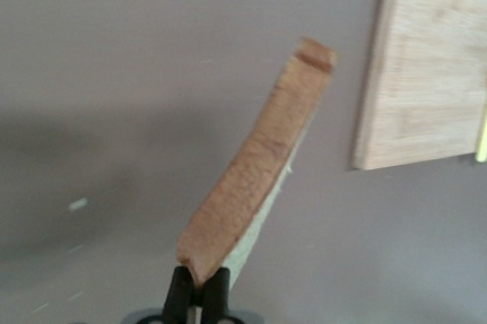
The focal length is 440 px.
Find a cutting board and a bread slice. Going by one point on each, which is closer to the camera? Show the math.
Cutting board: at (438, 31), depth ~ 48.9 cm
Bread slice: at (218, 239), depth ~ 15.2 cm
Compare the depths: 15.2 < 48.9
Closer to the camera: bread slice
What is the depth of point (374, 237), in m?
0.558
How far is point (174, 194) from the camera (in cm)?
37.1
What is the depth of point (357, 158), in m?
0.486
